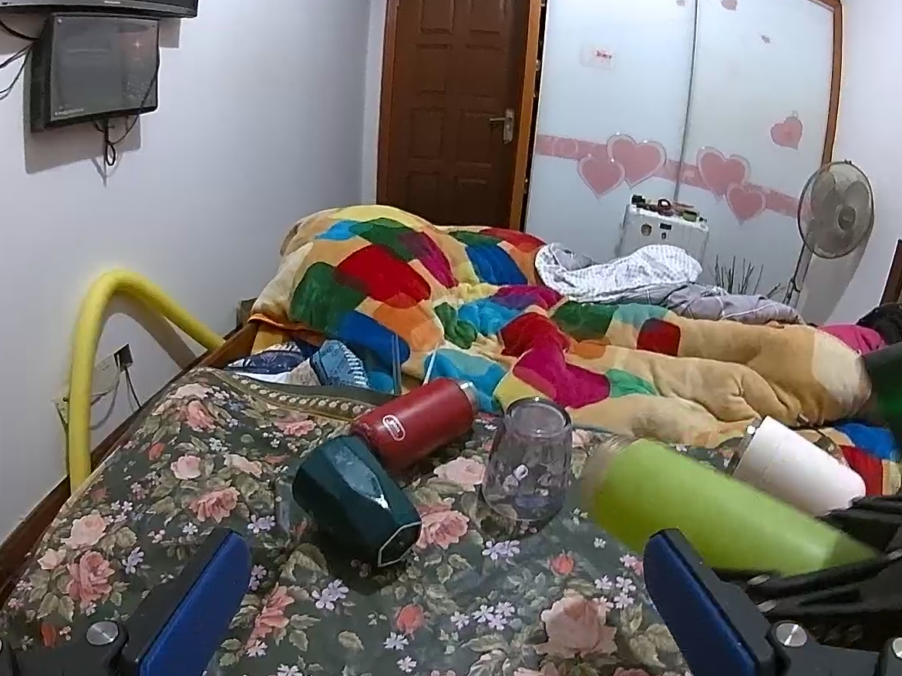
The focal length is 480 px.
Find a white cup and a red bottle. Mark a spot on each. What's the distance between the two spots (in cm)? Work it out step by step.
White cup: pixel (797, 465), depth ≈ 33.3 cm
Red bottle: pixel (415, 423), depth ≈ 41.3 cm
Gap across the image ≈ 34.0 cm
Depth gap = 41.3 − 33.3 = 8.0 cm
Total distance = √(gap across the image² + depth gap²) = √(34.0² + 8.0²) = 34.9 cm
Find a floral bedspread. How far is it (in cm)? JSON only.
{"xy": [446, 674], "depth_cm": 27.3}
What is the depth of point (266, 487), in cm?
45.7
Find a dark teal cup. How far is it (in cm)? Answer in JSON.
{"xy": [358, 500], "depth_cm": 32.4}
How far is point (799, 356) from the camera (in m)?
0.663
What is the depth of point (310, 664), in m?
0.271
